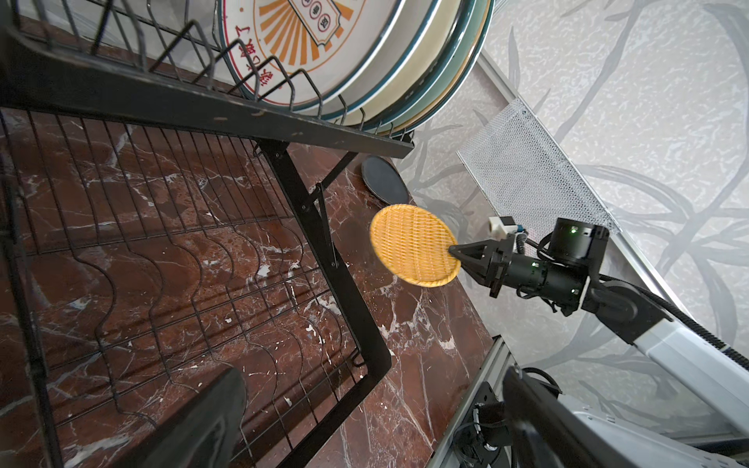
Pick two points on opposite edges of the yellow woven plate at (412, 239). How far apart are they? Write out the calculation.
Physical span ≈ 18.0 cm
Opposite edges: (373, 217), (457, 273)
Span in pixels = √((457 − 373)² + (273 − 217)²) = 101 px
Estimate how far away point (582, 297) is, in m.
0.392
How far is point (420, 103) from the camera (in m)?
0.223
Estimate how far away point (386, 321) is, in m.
0.484
